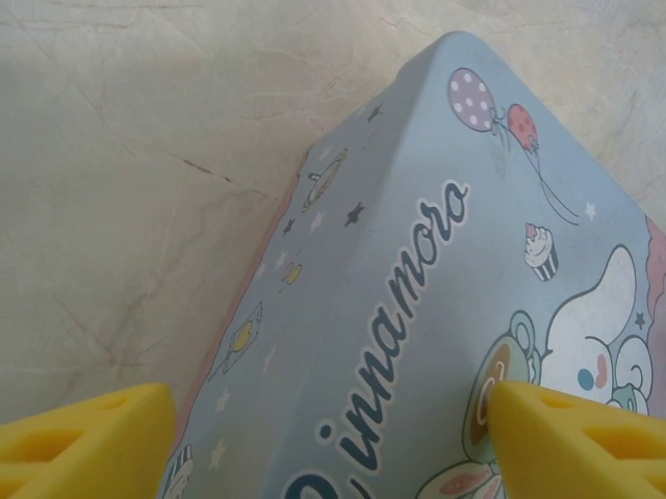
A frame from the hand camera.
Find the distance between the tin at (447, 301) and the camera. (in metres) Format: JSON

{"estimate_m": 0.090}

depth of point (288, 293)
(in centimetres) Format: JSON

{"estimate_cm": 10.3}

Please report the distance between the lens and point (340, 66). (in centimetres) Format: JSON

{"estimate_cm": 17.8}

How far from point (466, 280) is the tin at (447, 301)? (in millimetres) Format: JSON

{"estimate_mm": 8}

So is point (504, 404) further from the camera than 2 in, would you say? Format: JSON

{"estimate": true}

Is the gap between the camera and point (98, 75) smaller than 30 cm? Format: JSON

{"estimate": true}

